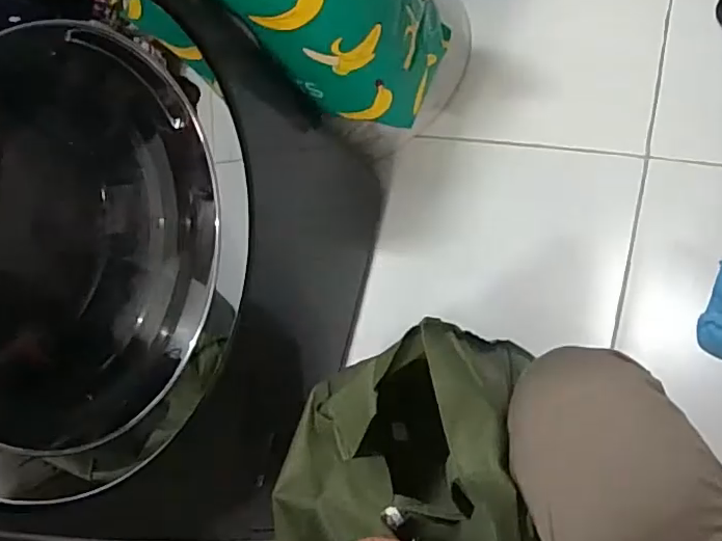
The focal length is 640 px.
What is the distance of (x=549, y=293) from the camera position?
0.91 meters

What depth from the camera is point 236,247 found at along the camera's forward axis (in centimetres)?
80.1

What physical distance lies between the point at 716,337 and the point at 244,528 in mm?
798

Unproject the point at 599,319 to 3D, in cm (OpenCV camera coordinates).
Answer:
(33.4, 7.2, 86.1)

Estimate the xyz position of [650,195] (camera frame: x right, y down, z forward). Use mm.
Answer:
(434, -112, 892)

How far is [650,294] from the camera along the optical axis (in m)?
0.86

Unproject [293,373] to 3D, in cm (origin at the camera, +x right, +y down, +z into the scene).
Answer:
(-12.0, 17.3, 108.2)

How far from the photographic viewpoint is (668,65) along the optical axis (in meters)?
0.93

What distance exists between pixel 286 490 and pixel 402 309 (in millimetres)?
338

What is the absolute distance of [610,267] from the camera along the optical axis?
877 mm

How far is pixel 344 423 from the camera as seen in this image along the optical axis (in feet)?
2.36

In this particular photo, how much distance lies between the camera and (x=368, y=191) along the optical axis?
41.30 inches

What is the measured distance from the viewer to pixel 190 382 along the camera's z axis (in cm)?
83.2

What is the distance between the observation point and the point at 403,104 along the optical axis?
0.87 meters
